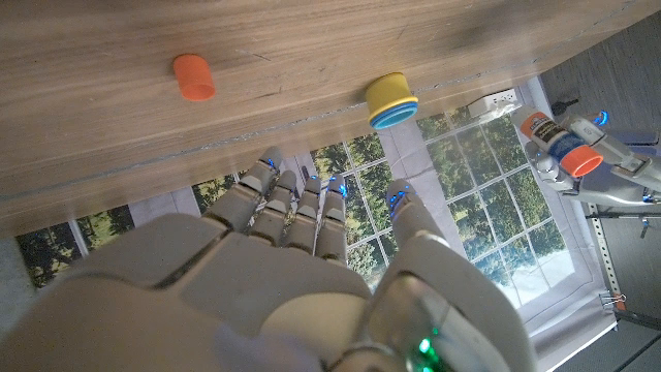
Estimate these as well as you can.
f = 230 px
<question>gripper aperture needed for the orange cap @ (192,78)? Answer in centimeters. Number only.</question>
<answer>2.6</answer>
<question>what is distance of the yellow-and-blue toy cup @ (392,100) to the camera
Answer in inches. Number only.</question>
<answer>13.6</answer>
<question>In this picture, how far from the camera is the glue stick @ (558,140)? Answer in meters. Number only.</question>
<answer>0.254</answer>
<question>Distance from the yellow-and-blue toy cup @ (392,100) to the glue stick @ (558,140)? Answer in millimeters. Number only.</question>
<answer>197</answer>
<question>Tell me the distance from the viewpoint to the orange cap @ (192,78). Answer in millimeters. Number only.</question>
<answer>188</answer>
